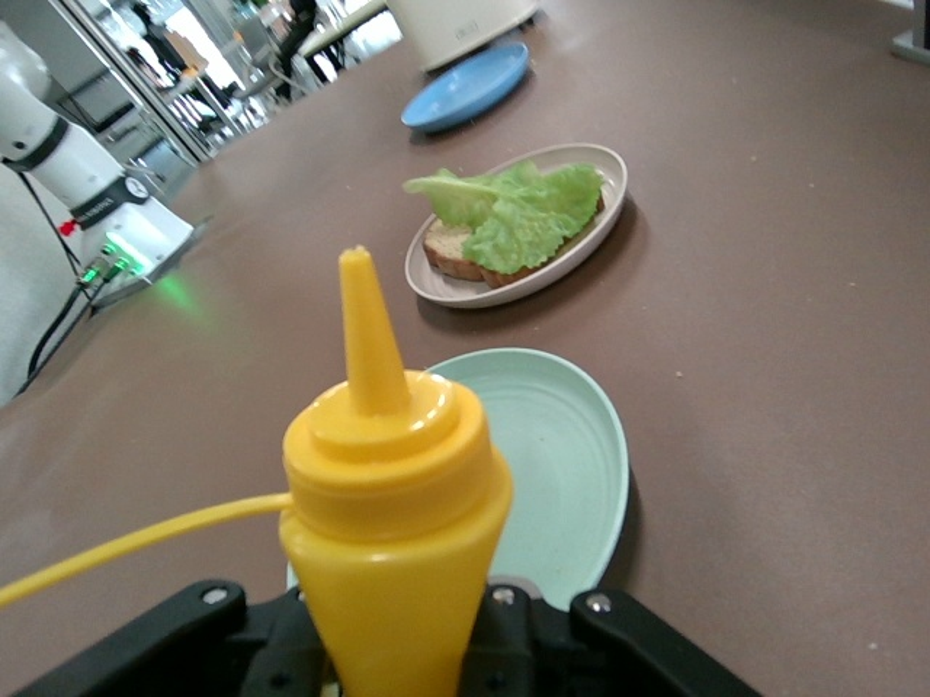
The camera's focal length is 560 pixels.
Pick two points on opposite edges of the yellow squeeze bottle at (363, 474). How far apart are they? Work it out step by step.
Real size ≈ 4.0 cm
Opposite edges: (283, 452), (505, 515)
Size in pixels = sqrt((505 - 283)^2 + (515 - 452)^2) = 231 px
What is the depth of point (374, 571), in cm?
8.9
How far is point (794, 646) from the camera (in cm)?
20.0
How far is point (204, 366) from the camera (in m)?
0.613
